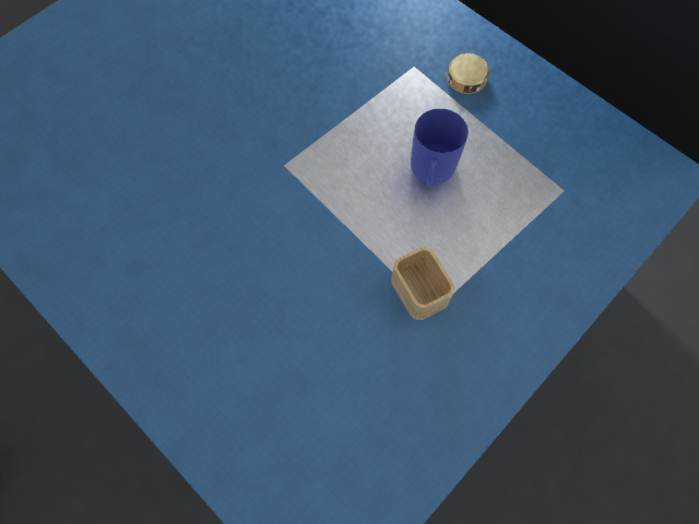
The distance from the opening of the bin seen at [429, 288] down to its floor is 62 millimetres.
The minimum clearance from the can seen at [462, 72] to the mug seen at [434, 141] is 140 millimetres.
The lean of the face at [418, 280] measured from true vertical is 90°.
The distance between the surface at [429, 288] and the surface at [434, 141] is 315 millimetres.
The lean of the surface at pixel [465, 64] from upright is 90°.
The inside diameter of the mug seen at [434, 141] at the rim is 96 millimetres.
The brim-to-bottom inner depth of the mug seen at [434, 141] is 109 millimetres.
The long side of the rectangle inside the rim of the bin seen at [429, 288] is 90 millimetres.
